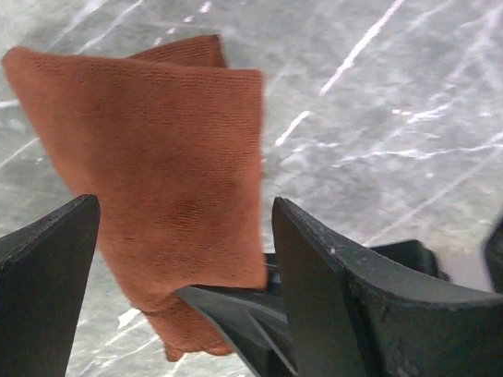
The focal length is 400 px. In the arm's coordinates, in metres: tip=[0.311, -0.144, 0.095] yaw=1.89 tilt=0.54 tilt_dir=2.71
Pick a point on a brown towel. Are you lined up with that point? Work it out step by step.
Brown towel: pixel (146, 120)
Spot straight below the gripper: (163, 169)
Offset right in the image ≈ -0.005 m
Offset up in the image ≈ 0.021 m
Image right, in the arm's axes = (cos(yaw), sin(yaw)) = (cos(1.89), sin(1.89)) = (-0.314, 0.949)
Image up, in the arm's axes = (-sin(yaw), cos(yaw)) = (-0.949, -0.314)
Move = offset right × image right + offset up × image up = -0.005 × (-0.314, 0.949) + 0.021 × (-0.949, -0.314) = (-0.018, -0.011) m
New position = tip + move = (0.311, -0.144) + (-0.018, -0.011) = (0.293, -0.155) m
Distance to move = √((-0.018)² + (-0.011)²) = 0.021 m
Lined up (within 0.02 m)? 0.021 ≥ 0.02, so no
